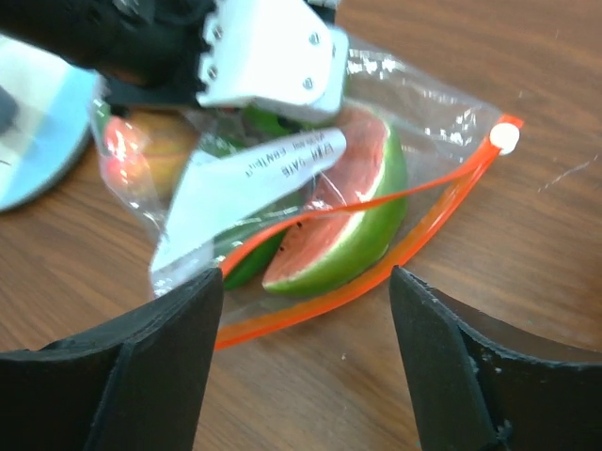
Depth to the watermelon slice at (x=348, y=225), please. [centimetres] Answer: The watermelon slice at (x=348, y=225) sits about 21.4 centimeters away.
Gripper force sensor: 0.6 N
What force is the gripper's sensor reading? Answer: 0.6 N
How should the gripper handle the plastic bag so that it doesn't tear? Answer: Grip gently, avoid sharp pulls
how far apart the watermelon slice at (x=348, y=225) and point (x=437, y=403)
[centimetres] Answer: They're about 12.9 centimeters apart.
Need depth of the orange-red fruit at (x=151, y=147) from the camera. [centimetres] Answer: Around 23.0 centimeters.
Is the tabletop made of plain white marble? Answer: No, it's brown with wood grain
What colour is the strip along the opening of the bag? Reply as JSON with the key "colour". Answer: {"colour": "orange"}
